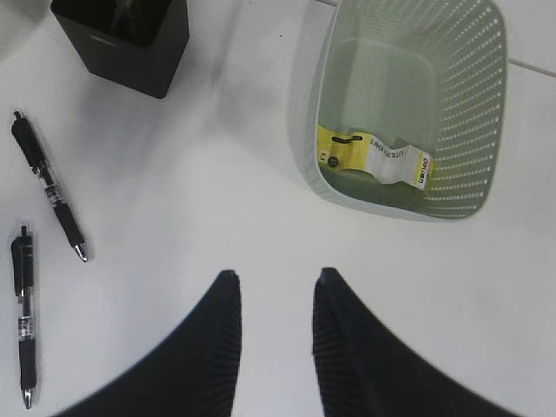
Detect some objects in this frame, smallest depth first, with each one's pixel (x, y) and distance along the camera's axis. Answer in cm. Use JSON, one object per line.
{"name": "black box", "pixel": [139, 45], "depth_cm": 31.1}
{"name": "black pen", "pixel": [22, 248], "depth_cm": 36.2}
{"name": "black pen", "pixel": [23, 131], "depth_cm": 37.6}
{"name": "yellow and white package", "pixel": [366, 152], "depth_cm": 40.4}
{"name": "light green plastic basket", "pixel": [428, 75], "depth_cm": 45.6}

